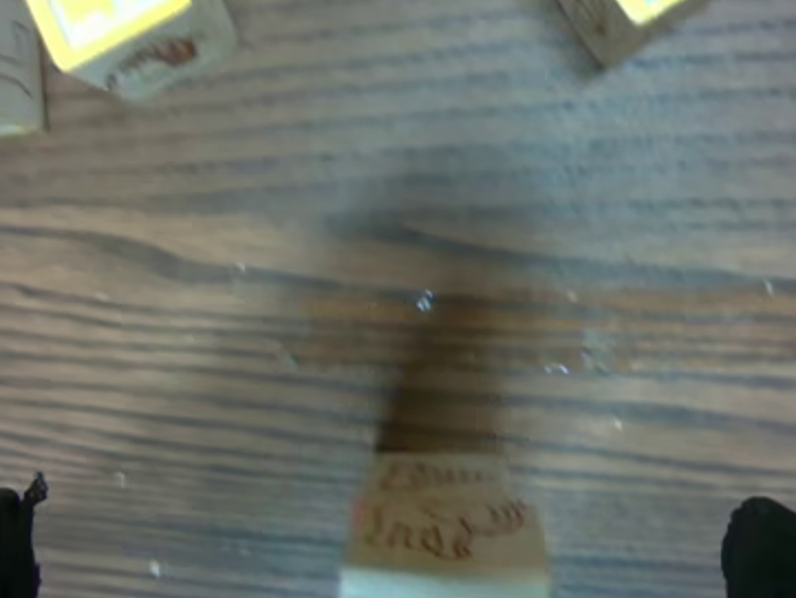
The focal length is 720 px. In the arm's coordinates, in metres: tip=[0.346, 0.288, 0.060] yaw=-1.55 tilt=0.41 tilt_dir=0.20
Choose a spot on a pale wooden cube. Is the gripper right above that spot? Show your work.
Pale wooden cube: pixel (444, 577)
Where the gripper would land: (419, 418)
Error right in the picture ≈ 0.007 m
Error up in the picture ≈ -0.006 m
Picture right, in the arm's axes = (cos(yaw), sin(yaw)) = (cos(-1.55), sin(-1.55)) = (0.021, -1.000)
Picture up, in the arm's axes = (-sin(yaw), cos(yaw)) = (1.000, 0.021)
Move = error right * picture right + error up * picture up = 0.007 * (0.021, -1.000) + (-0.006) * (1.000, 0.021) = (-0.006, -0.007) m
New position = tip + move = (0.346, 0.288) + (-0.006, -0.007) = (0.340, 0.281) m
Distance to move = sqrt((-0.006)^2 + (-0.007)^2) = 0.009 m
Lined up (within 0.02 m)? 0.009 < 0.02, so yes
